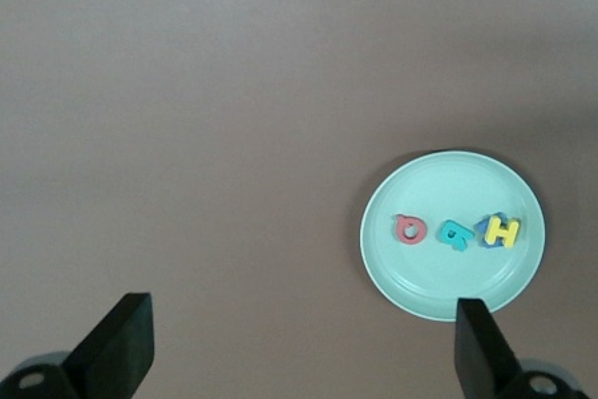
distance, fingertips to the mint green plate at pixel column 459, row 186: 43.2 centimeters
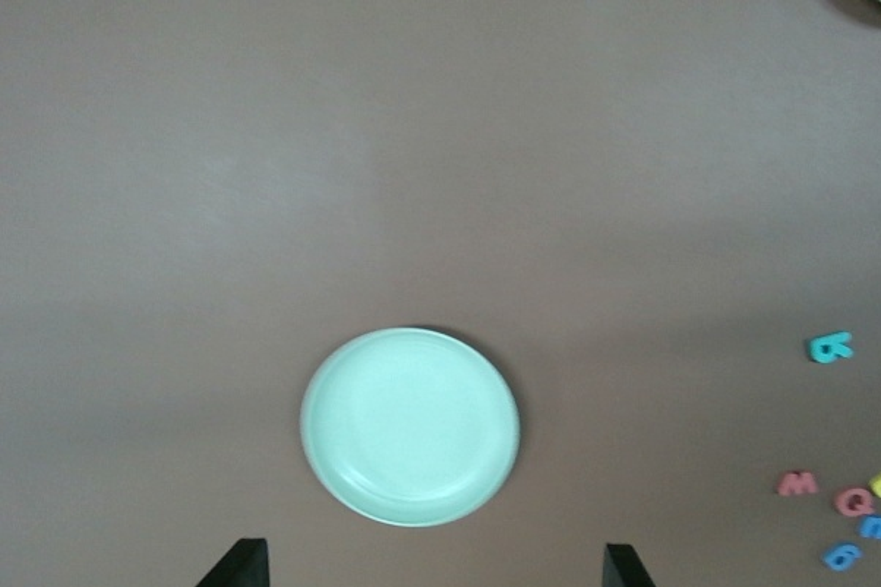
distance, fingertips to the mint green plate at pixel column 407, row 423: 39.2 centimeters
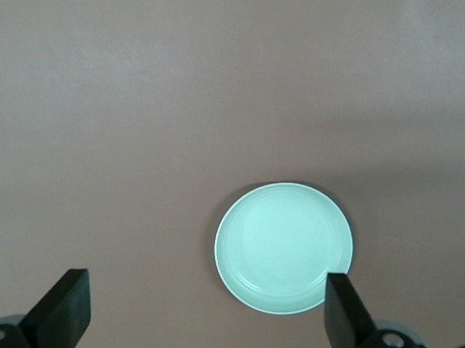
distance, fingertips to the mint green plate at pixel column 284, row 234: 44.6 centimeters
